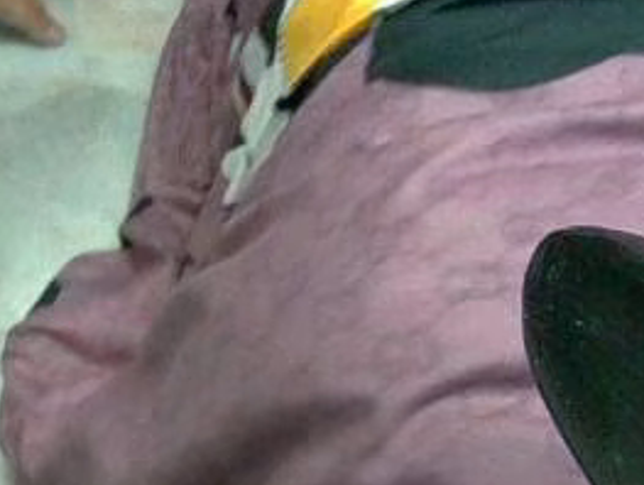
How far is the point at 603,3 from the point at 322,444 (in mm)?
171

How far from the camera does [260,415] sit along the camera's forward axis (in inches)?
10.77

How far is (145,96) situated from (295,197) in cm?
60.2

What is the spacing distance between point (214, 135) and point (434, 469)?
0.608 meters

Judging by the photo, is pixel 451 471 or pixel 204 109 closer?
pixel 451 471

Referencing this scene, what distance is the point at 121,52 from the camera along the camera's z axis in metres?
0.908

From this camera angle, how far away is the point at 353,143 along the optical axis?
0.993ft

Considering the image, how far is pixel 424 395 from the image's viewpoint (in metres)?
0.236

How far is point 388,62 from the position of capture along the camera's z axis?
1.071 ft

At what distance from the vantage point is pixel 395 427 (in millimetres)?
237

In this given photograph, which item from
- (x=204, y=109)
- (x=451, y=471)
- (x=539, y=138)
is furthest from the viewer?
(x=204, y=109)

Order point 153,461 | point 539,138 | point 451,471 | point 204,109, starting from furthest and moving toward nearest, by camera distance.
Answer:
point 204,109
point 153,461
point 539,138
point 451,471

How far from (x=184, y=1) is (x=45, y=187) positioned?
25.3 centimetres

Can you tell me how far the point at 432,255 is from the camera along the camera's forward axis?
0.255 m

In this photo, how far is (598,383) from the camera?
96 mm

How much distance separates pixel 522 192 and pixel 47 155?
2.073 ft

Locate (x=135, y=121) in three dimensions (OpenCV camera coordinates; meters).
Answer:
(-0.165, -0.107, 0.858)

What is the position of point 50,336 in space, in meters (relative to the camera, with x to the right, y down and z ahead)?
(-0.177, 0.062, 0.631)

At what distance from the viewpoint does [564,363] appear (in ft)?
0.334

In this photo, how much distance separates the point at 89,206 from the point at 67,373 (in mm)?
226

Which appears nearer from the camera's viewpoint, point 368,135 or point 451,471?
point 451,471

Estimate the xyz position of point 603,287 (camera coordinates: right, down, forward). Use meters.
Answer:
(0.024, 0.004, 0.093)
